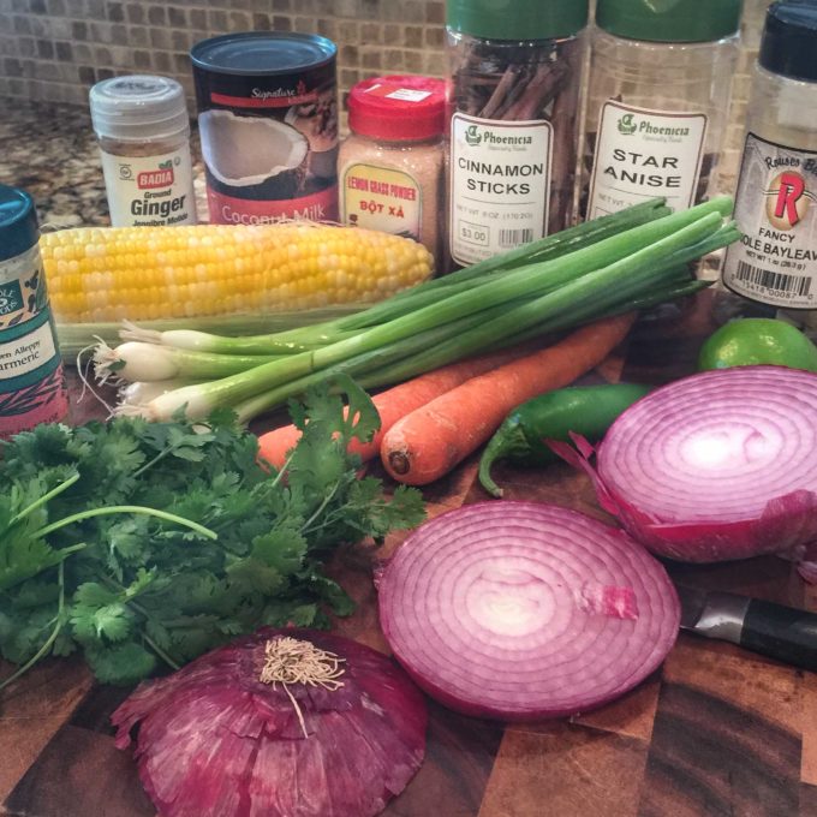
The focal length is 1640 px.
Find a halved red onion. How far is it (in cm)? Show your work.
Position in the image: (275, 733)
Edges: (117, 740), (424, 728)
Apparent size = sqrt((424 - 117)**2 + (740 - 728)**2) = 307 px
Actual size ~ 9.4 cm
Distance = focal length * actual size / apparent size = 1640 * 9.4 / 307 = 50.2 cm
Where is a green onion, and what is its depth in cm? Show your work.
Position in the image: (465, 314)
Edges: (129, 410), (734, 232)
Apparent size = sqrt((734 - 129)**2 + (410 - 232)**2) = 631 px
Actual size ~ 25.0 cm
Distance = focal length * actual size / apparent size = 1640 * 25.0 / 631 = 65.0 cm
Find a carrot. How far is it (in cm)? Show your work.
Position in the image: (393, 404)
Edges: (261, 459), (530, 346)
Apparent size = sqrt((530 - 261)**2 + (459 - 346)**2) = 292 px
Actual size ~ 11.4 cm
Distance = focal length * actual size / apparent size = 1640 * 11.4 / 292 = 64.0 cm
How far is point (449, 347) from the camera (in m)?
0.653
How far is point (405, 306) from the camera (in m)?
0.657
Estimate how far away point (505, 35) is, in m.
0.639
